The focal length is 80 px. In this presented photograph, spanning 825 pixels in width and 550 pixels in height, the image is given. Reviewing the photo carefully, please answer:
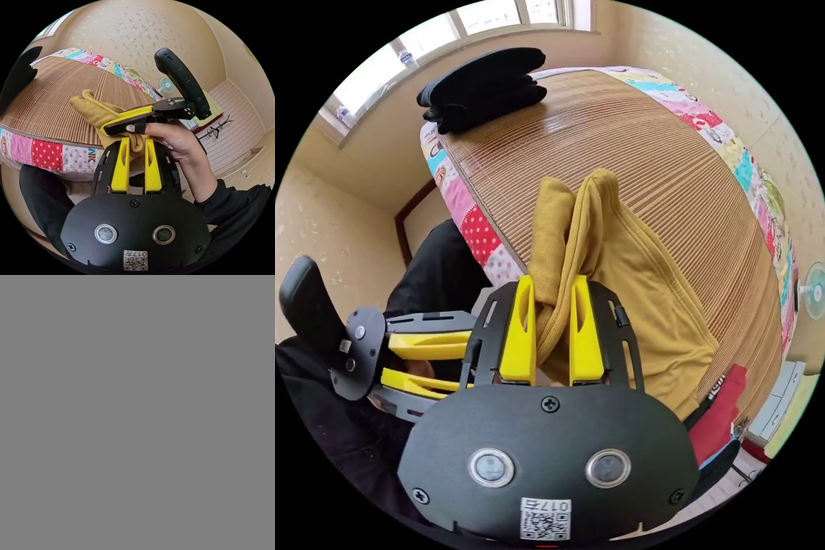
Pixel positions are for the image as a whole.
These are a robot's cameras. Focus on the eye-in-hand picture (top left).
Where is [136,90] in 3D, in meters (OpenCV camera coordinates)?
(-0.030, -0.555, 0.810)

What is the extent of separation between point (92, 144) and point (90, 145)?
13mm

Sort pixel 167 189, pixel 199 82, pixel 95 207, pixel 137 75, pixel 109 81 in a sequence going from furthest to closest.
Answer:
pixel 199 82 → pixel 137 75 → pixel 109 81 → pixel 167 189 → pixel 95 207

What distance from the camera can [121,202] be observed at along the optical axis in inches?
1.80

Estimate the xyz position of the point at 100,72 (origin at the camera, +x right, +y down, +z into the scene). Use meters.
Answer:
(-0.345, -0.614, 0.531)

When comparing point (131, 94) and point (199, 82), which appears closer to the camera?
point (131, 94)

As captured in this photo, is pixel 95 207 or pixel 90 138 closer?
pixel 95 207

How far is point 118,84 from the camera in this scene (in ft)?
2.041

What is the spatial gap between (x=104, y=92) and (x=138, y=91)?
0.525 metres

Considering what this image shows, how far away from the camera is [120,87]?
1.963 ft

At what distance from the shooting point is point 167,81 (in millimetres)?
1303

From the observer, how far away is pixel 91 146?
0.241 meters

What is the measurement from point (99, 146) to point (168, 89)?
1756 millimetres

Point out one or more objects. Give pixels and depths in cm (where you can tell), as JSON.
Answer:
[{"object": "mat", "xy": [57, 94]}, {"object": "fan", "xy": [166, 84], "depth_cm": 136.0}, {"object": "coat stand", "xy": [216, 128]}, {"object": "patchwork quilt", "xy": [49, 153]}]

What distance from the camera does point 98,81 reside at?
445 millimetres

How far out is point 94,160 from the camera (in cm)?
23.9

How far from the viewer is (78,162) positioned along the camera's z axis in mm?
204

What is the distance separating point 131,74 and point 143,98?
634 millimetres
